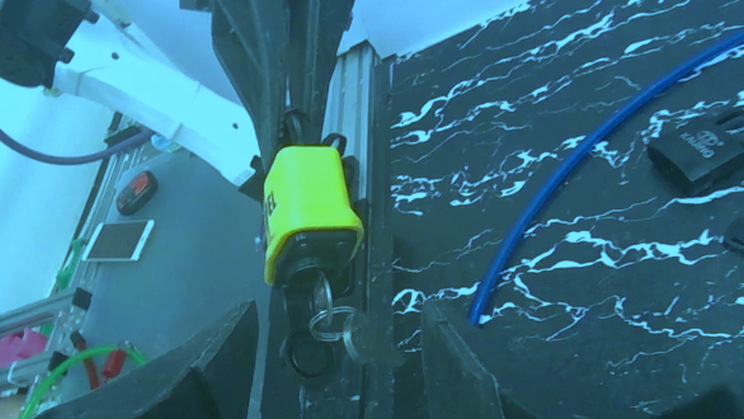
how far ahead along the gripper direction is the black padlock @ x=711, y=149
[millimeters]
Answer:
246 mm
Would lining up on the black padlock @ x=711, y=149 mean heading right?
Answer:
yep
